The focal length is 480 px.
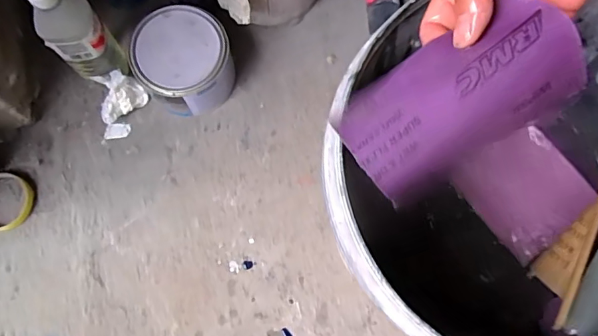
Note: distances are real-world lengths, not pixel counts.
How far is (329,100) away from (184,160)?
23.9 centimetres

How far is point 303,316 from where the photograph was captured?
66.2cm

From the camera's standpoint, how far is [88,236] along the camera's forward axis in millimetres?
679

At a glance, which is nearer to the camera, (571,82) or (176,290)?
(571,82)

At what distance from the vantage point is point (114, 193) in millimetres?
691

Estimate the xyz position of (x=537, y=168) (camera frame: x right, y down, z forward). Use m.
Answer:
(0.253, 0.000, 0.501)

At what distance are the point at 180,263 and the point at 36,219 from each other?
22.2cm

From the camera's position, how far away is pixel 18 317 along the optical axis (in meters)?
0.66

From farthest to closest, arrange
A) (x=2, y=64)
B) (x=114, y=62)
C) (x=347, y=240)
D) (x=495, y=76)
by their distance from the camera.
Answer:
(x=114, y=62)
(x=2, y=64)
(x=347, y=240)
(x=495, y=76)

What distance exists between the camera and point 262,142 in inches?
28.22

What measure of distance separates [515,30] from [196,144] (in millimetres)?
525

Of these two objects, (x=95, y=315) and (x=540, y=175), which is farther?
(x=95, y=315)

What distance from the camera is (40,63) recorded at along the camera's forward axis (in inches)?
29.02

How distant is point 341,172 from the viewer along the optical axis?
0.32m

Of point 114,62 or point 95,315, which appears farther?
point 114,62

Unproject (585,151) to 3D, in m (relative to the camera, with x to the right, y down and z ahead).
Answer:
(0.316, -0.018, 0.521)

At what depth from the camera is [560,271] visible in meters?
0.39

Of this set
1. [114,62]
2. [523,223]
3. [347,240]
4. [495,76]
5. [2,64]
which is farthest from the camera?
[114,62]

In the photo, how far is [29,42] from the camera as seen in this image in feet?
2.42

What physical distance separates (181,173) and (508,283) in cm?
45.5

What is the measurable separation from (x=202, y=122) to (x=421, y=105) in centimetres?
49.6

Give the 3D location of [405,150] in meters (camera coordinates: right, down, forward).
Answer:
(0.062, -0.010, 0.277)
